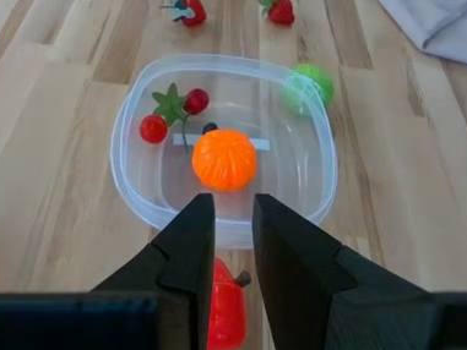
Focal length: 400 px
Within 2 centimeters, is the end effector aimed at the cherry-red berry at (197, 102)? nope
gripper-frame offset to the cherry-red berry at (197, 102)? left: 1.7 centimeters, down: 3.0 centimeters, forward: 25.6 centimeters
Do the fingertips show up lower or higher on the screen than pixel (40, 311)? higher
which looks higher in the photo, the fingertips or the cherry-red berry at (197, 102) the cherry-red berry at (197, 102)
